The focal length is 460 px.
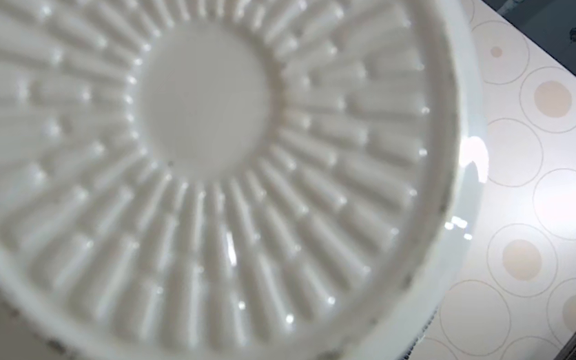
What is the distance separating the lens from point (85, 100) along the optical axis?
6.5cm

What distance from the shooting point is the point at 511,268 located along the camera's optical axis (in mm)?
788

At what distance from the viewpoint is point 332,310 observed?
67mm

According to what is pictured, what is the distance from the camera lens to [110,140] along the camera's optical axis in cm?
6.6

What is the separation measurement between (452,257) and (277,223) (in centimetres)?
2.6

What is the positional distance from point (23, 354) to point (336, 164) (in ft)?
0.17

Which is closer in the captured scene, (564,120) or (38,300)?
(38,300)

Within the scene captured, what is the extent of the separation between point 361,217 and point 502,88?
32.52 inches

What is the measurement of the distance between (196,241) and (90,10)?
3.6 cm

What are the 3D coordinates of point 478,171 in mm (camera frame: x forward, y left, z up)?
(75, -28, 1)

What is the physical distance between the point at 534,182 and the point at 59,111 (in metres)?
0.85

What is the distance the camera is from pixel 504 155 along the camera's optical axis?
803mm

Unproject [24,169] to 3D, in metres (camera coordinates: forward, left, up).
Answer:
(0.061, 0.038, 0.001)

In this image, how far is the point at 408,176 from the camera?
0.07 meters

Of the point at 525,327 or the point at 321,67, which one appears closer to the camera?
the point at 321,67

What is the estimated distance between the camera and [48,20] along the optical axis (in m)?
0.06

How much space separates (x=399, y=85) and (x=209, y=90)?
0.096 feet

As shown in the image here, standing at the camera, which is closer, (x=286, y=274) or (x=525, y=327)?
(x=286, y=274)

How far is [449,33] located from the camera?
0.07 m

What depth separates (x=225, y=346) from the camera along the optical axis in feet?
0.21

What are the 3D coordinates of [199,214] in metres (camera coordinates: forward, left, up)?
(0.068, 0.014, -0.005)
